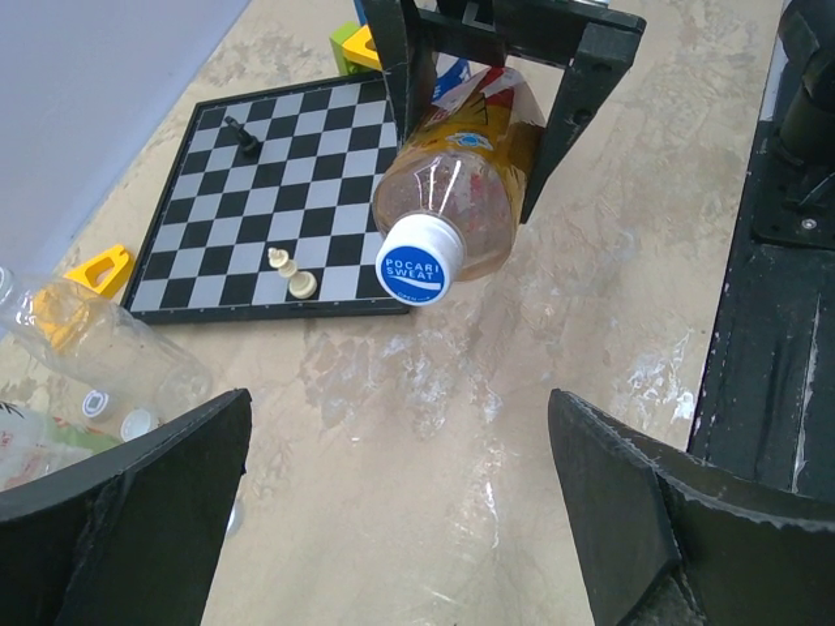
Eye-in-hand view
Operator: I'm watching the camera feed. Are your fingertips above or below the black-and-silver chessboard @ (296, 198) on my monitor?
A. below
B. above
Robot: A
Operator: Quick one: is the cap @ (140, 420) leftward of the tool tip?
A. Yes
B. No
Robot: A
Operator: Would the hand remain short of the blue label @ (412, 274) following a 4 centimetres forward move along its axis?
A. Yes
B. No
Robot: A
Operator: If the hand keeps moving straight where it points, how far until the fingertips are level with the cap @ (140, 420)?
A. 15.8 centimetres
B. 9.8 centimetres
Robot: A
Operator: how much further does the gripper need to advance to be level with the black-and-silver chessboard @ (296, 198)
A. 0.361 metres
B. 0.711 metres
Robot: A
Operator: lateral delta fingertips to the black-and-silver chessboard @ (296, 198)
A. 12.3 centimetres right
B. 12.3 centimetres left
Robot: B
